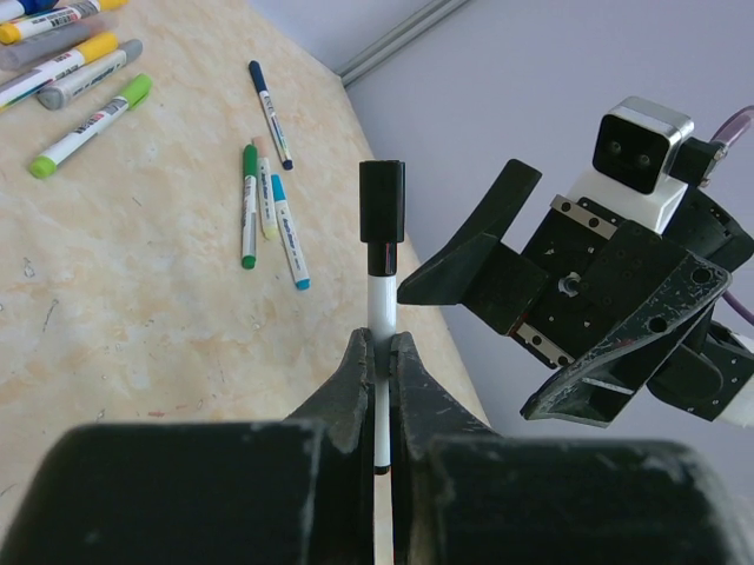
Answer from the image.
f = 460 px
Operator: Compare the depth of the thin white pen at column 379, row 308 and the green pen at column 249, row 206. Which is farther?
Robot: The green pen.
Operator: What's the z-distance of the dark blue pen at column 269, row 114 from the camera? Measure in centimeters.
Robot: 51.1 centimeters.
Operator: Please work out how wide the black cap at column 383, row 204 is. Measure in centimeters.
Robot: 1.3 centimeters.
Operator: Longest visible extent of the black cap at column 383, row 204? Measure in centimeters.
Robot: 2.3 centimeters.
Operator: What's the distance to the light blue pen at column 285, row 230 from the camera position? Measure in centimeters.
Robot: 43.7 centimeters.
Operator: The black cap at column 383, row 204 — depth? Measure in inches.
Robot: 5.1 inches.
